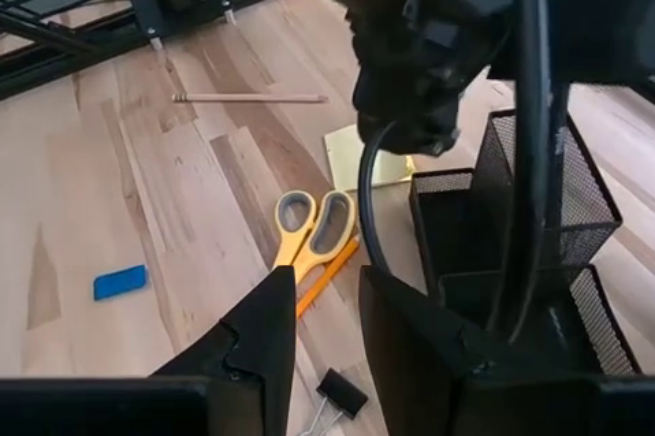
Query: What's the camera depth reading for the scissors, in cm?
Result: It's roughly 37.5 cm from the lens.
Query: What advance is still needed to bring the fingertips level with the orange pencil @ (332,268), in cm?
Result: 23.1 cm ahead.
